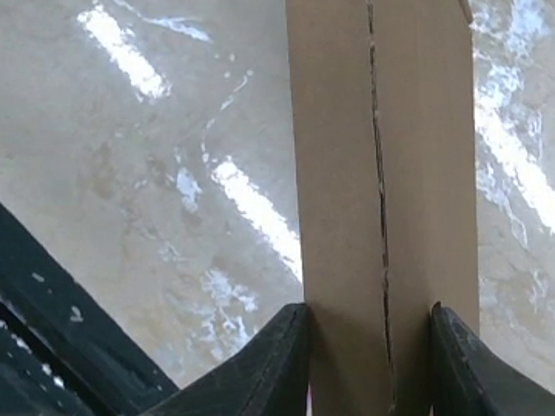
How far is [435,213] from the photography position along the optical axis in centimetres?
15.3

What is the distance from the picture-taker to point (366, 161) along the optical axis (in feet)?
0.431

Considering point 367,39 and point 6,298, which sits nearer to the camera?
point 367,39

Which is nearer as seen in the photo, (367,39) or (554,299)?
(367,39)

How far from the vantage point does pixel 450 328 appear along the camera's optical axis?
0.377 feet

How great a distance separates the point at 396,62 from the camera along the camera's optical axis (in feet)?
0.433

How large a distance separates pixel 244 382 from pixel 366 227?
0.168 feet

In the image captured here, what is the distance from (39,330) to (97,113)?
0.366 feet

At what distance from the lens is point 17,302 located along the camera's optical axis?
0.314m

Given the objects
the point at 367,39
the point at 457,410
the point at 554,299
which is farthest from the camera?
the point at 554,299

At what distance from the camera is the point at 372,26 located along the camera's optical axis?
12.9 cm

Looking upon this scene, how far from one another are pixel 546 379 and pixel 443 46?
0.194m

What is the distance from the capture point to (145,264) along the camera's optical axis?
0.301 meters

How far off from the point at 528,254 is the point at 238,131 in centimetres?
14.8

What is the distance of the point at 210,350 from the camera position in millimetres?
306

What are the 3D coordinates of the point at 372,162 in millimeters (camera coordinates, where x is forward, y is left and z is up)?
(130, -21, 10)

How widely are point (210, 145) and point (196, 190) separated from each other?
22mm

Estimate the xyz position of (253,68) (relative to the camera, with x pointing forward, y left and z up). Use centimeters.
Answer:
(27.7, 1.0, 6.2)

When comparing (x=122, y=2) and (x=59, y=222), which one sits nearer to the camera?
(x=122, y=2)

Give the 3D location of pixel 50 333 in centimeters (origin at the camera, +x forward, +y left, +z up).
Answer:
(31.5, 11.0, -6.2)

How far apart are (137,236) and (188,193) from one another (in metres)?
0.033

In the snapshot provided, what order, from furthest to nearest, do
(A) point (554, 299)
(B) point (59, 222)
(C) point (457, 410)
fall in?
1. (B) point (59, 222)
2. (A) point (554, 299)
3. (C) point (457, 410)

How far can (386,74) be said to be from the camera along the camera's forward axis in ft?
0.427
